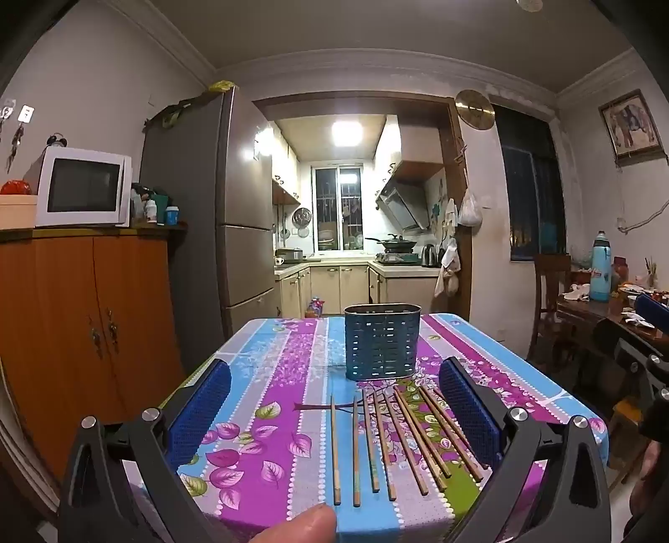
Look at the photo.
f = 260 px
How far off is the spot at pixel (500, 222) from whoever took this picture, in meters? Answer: Approximately 1.541 meters.
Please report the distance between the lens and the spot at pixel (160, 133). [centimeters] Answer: The spot at pixel (160, 133) sits about 97.8 centimeters away.
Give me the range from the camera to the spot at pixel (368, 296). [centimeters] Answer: Roughly 322.1 centimeters.
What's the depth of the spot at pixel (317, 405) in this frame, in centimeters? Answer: The spot at pixel (317, 405) sits about 40.6 centimeters away.
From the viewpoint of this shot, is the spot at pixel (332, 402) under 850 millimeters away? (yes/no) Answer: Yes.
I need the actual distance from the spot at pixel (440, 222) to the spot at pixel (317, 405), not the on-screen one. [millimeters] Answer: Straight line: 2094 millimeters.
